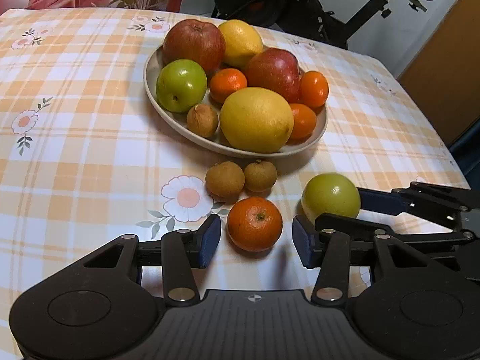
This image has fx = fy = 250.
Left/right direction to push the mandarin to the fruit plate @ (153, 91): left.
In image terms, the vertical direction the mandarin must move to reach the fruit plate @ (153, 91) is up.
